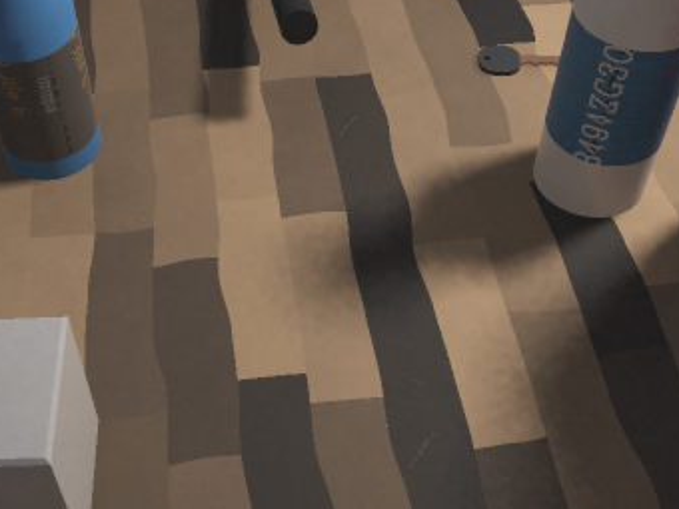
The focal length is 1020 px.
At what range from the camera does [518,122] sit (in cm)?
61.6

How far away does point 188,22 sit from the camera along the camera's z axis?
67.0 centimetres

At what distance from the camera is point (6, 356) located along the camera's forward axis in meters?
0.398

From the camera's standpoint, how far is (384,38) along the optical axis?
0.662 meters

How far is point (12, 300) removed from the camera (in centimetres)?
52.3

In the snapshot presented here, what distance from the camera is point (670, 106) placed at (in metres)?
0.518

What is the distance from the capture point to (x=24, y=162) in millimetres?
567
